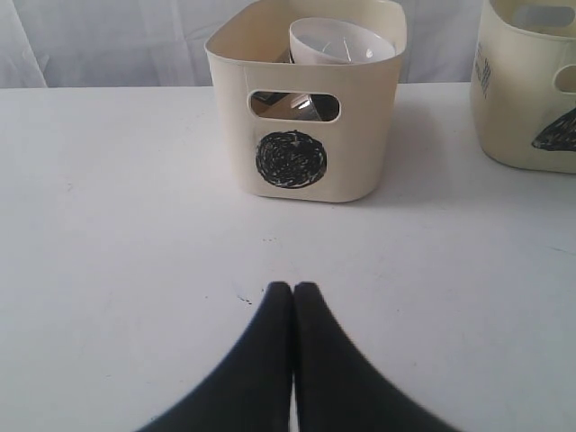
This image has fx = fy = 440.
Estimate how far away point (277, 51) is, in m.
0.56
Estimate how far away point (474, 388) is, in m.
0.27
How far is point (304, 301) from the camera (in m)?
0.10
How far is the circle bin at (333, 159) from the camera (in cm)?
38.8
